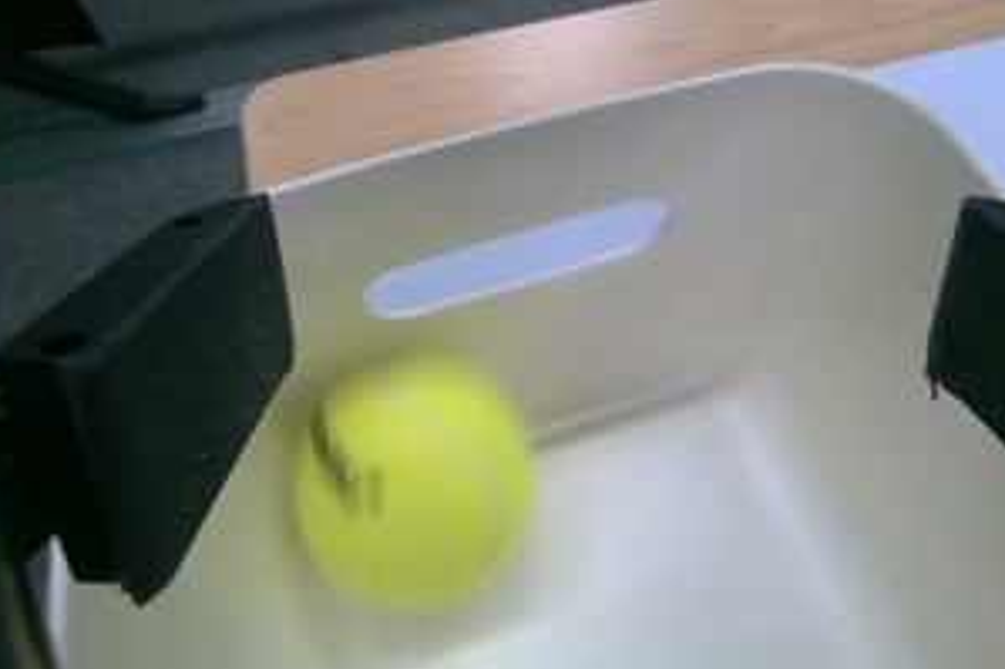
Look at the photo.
* **the dropped tennis ball located at (415, 479) width (real):** 0.071 m
* **point-to-point distance the dropped tennis ball located at (415, 479)–the white bin located at (794, 176):** 0.133 m
